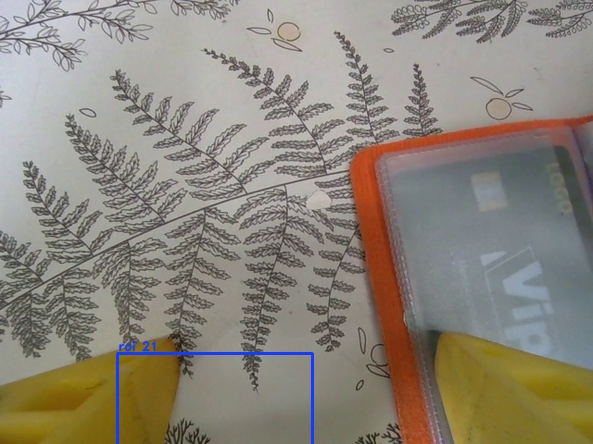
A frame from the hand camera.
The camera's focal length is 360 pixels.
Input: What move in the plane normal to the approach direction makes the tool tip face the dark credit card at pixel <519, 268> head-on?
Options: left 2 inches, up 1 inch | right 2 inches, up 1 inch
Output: right 2 inches, up 1 inch
